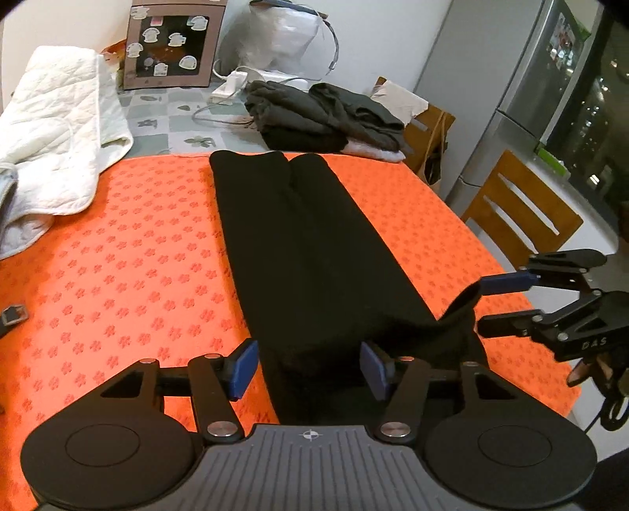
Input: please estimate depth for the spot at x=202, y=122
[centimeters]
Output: 52.4
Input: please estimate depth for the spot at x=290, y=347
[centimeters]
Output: 22.8
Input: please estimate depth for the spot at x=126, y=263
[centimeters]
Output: 25.6
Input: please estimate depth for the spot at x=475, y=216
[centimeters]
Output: 106.3
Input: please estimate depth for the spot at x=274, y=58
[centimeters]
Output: 65.1
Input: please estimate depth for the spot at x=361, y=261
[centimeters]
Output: 31.9
